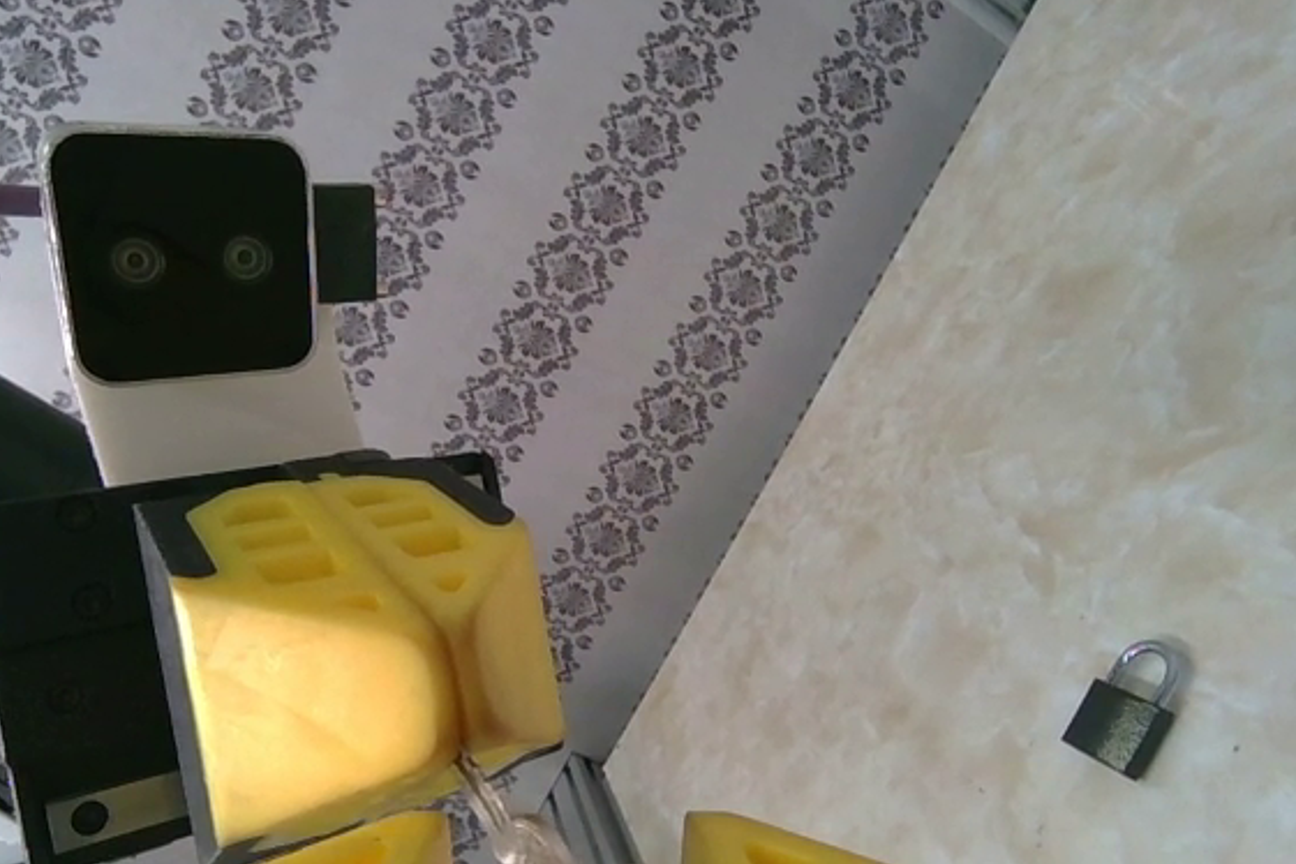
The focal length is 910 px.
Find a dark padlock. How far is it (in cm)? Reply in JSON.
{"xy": [1119, 724], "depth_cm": 33.6}
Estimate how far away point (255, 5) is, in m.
0.646
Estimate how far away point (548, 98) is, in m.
0.697
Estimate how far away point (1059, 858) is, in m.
0.344
